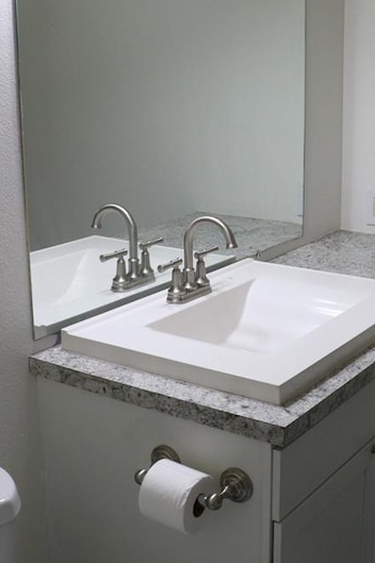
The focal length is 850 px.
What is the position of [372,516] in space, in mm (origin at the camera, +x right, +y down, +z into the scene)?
(394, 501, 1812)

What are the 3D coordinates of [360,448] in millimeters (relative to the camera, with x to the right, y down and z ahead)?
(347, 335, 1703)

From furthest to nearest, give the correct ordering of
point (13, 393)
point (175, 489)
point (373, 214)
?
point (373, 214) > point (13, 393) > point (175, 489)

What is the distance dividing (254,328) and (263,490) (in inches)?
24.6

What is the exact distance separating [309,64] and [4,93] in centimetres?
115

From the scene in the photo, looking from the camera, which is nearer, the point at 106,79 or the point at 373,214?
the point at 106,79

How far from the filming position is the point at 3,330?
5.40 feet

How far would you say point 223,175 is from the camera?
225 cm

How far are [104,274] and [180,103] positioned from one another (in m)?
0.48

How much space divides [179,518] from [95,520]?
354mm

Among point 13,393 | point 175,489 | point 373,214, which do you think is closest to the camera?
point 175,489

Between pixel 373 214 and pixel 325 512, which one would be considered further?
pixel 373 214

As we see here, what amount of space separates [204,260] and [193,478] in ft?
2.39

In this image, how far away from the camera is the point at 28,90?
63.3 inches

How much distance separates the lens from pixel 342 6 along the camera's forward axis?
256cm

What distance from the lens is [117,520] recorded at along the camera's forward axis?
1.69 metres

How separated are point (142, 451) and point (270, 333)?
52cm

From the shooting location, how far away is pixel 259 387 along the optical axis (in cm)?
148

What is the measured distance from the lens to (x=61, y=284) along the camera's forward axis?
5.83 feet

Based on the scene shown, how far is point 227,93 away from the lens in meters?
2.21

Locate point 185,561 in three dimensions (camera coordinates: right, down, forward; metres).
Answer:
(0.00, 0.52, 1.60)

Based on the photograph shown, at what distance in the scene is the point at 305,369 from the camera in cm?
152

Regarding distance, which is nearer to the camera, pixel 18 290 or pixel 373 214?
pixel 18 290
